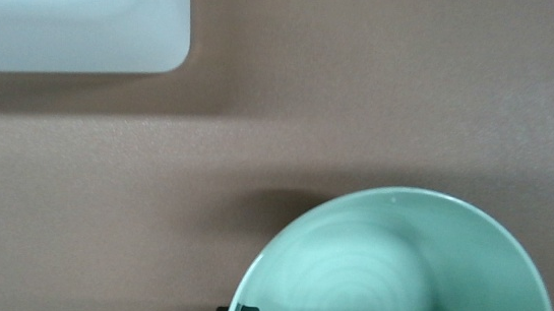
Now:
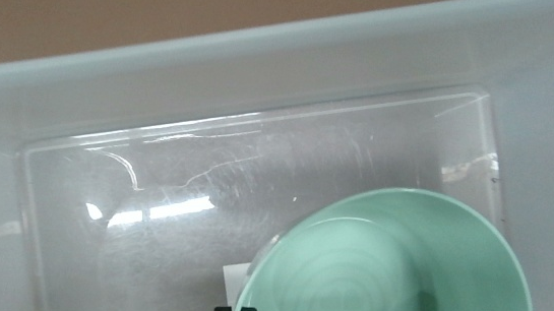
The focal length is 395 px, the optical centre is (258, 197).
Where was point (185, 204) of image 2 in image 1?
out of view
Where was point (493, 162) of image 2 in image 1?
out of view
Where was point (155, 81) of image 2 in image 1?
out of view
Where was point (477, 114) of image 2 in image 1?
out of view
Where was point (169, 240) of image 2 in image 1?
out of view
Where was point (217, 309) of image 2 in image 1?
on the gripper
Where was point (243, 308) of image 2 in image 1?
on the gripper
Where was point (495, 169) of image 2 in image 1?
out of view
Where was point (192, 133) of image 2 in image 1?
out of view
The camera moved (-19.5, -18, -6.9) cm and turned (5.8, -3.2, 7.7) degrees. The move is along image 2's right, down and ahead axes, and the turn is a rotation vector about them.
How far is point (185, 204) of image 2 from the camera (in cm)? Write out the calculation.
Same point in image 1: out of view, so can't triangulate
Depth ≈ 24.9 cm
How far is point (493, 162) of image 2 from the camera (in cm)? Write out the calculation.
Same point in image 1: out of view, so can't triangulate
Depth ≈ 24.3 cm
